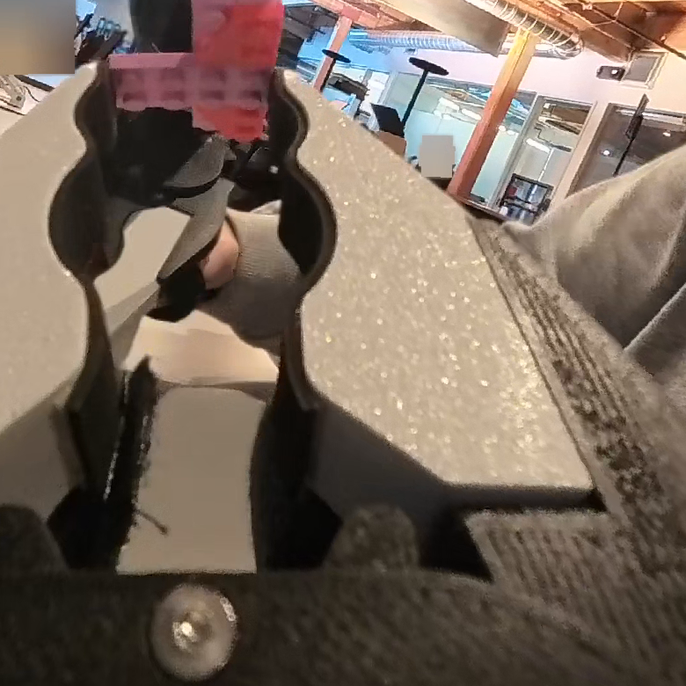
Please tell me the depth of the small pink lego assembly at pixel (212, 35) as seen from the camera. about 11.7 cm
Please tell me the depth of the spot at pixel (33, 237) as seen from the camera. about 8.4 cm
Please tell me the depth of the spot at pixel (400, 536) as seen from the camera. about 6.8 cm
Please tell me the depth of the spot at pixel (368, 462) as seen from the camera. about 7.5 cm
